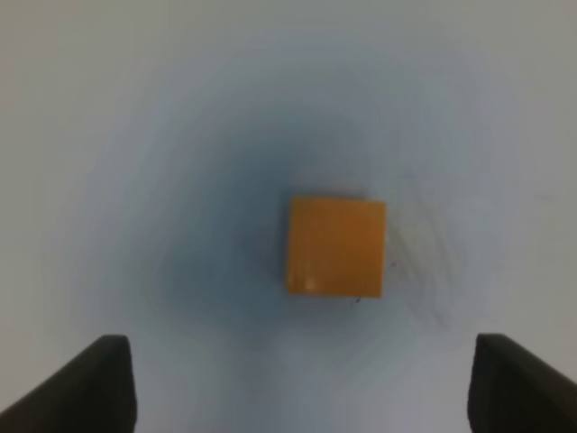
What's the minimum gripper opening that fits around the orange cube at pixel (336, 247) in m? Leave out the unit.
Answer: 0.040
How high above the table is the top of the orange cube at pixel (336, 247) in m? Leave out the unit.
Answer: 0.045
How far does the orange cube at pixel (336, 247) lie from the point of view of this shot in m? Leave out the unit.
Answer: 0.227
